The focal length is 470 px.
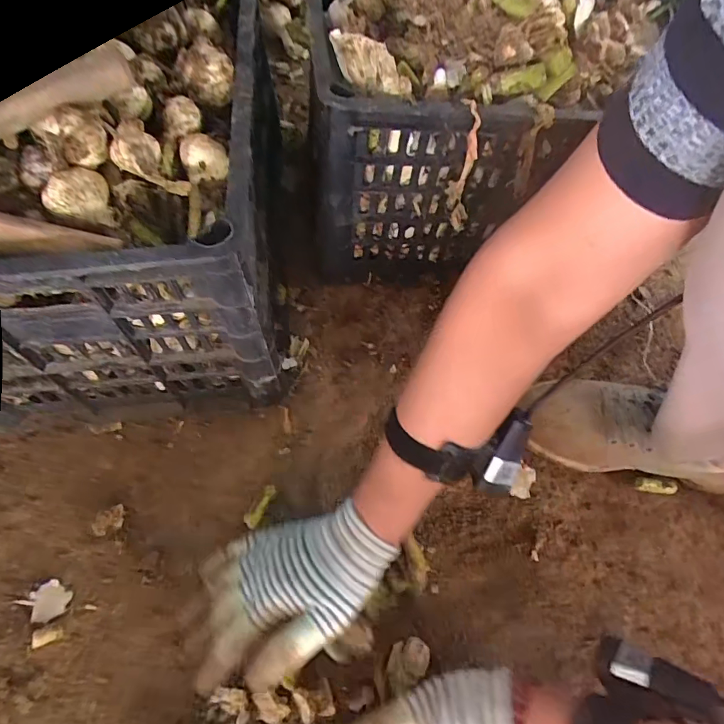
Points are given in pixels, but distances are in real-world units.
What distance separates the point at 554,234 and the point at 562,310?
46 mm

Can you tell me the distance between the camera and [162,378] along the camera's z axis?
420 millimetres

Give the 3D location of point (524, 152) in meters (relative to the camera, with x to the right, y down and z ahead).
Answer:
(0.145, -0.187, 0.421)

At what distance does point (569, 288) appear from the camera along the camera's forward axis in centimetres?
27.1

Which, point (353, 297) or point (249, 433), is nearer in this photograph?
point (249, 433)

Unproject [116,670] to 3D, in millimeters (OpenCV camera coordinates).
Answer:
(-192, 241, 368)

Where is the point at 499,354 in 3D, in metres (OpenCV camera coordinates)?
(0.088, -0.005, 0.301)

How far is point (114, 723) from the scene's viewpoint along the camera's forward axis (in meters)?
0.35

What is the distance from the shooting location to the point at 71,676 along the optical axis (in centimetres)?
36.4

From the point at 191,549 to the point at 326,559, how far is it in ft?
0.45

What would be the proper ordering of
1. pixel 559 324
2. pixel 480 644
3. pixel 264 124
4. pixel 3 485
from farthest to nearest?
pixel 264 124
pixel 3 485
pixel 480 644
pixel 559 324

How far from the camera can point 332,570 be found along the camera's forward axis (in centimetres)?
35.1

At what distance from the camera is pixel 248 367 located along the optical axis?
40.0 centimetres

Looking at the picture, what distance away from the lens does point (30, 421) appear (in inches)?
18.34

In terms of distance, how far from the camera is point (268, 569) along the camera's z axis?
14.38 inches

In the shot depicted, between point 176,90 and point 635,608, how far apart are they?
0.59 metres

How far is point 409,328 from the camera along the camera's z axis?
556 millimetres

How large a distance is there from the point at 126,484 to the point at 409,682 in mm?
301

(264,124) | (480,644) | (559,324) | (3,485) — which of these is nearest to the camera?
(559,324)

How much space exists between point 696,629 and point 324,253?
507 millimetres

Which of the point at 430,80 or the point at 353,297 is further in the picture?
the point at 353,297

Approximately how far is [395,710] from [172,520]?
9.54 inches

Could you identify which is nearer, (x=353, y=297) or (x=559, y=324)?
(x=559, y=324)
